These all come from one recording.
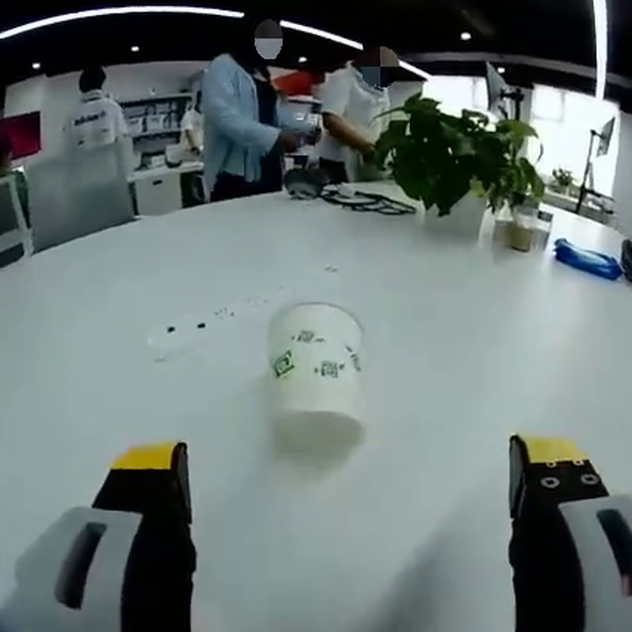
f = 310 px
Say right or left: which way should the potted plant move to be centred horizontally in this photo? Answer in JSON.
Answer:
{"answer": "left"}
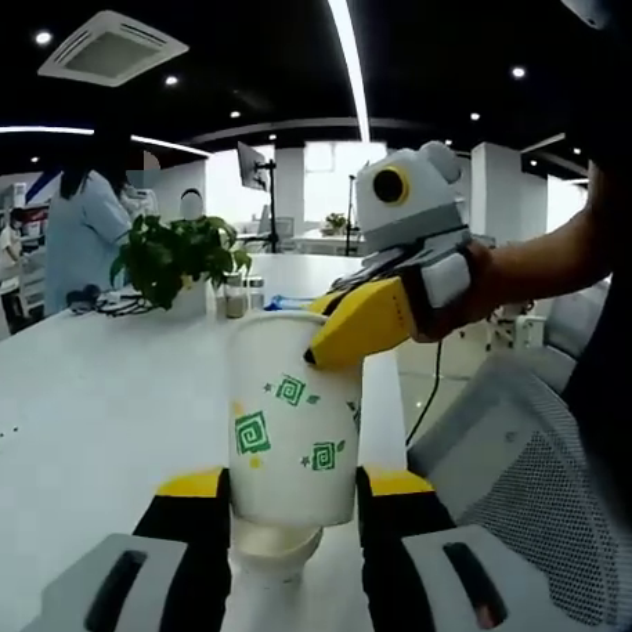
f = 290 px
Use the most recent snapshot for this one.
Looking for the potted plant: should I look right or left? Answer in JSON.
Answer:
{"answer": "left"}
